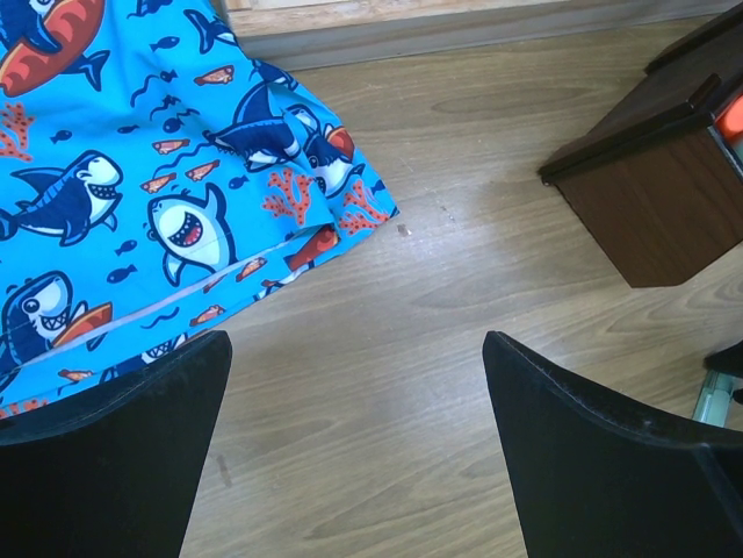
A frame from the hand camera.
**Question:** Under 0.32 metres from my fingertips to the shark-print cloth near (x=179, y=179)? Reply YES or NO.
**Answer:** YES

